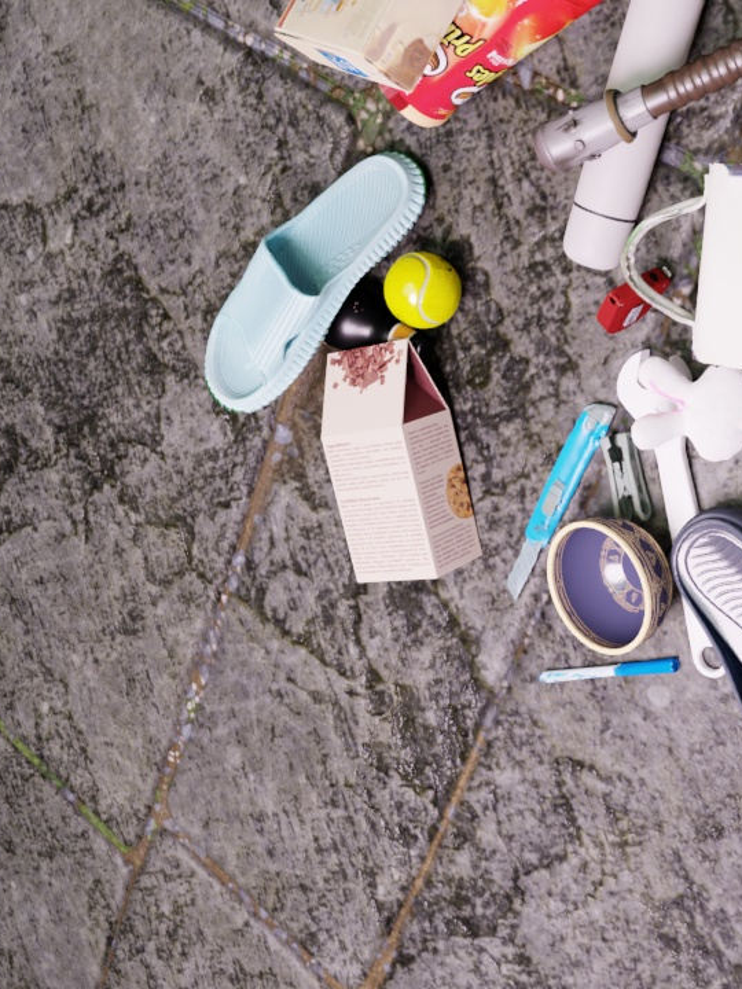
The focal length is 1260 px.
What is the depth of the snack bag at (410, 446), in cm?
113.1
